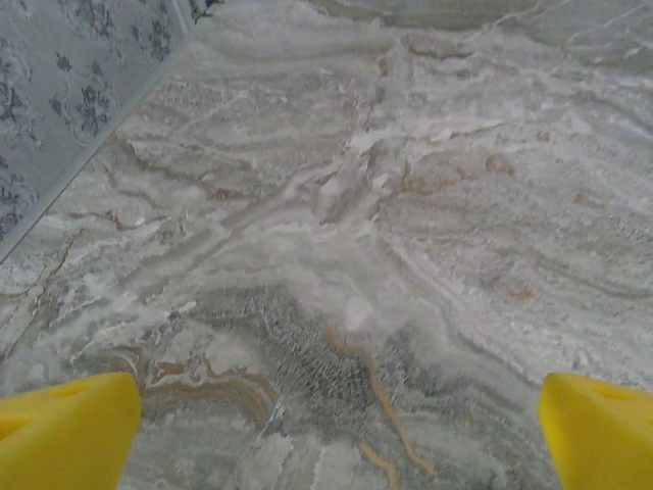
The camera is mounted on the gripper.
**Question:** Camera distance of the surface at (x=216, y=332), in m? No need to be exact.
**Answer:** Close to 0.16 metres.

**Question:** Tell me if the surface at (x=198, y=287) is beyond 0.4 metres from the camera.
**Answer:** nope

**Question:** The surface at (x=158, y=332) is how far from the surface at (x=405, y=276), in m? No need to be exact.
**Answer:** About 0.11 metres, straight-line.

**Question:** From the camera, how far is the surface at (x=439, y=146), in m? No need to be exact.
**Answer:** I'd estimate 0.22 metres.

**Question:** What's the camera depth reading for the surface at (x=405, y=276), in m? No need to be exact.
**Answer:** The camera is 0.17 metres from the surface at (x=405, y=276).

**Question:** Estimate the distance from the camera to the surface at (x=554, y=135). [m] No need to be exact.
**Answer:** Close to 0.21 metres.

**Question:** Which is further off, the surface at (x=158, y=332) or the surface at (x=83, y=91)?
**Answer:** It would be the surface at (x=83, y=91).

